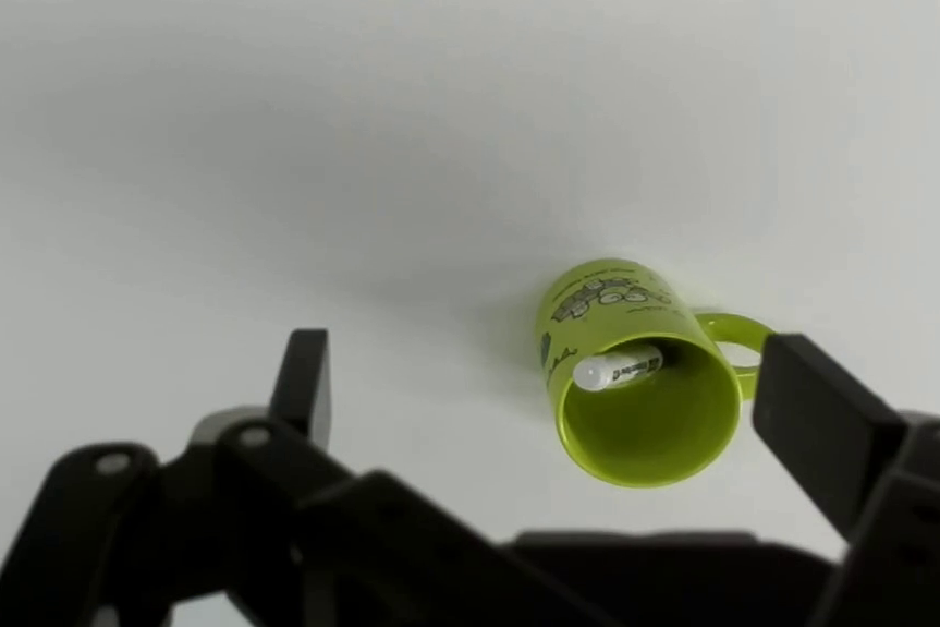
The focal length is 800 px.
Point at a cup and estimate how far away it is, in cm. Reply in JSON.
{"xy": [648, 429], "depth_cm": 41.4}
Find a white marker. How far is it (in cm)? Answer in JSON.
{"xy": [605, 372], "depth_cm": 34.2}
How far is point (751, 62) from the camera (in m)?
0.40
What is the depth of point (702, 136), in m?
0.42
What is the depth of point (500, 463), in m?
0.50
